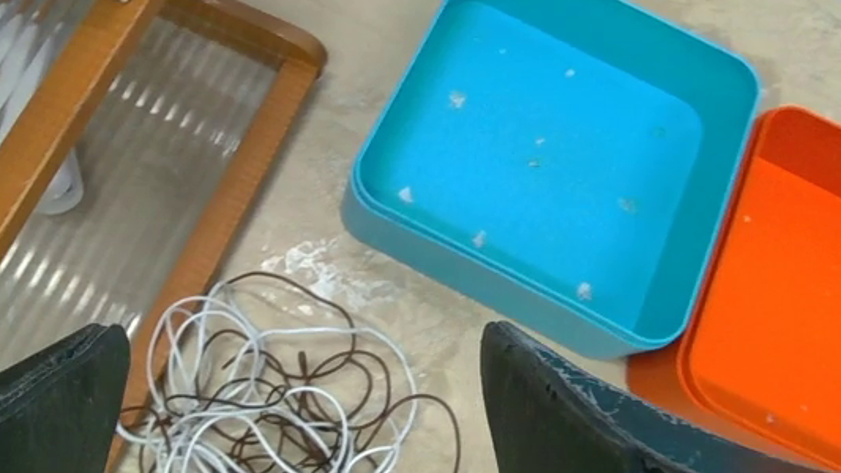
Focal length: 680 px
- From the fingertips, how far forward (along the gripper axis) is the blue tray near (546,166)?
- 8.8in
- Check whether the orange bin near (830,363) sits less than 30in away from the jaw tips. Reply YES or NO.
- YES
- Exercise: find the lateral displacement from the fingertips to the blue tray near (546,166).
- 5.3in to the right
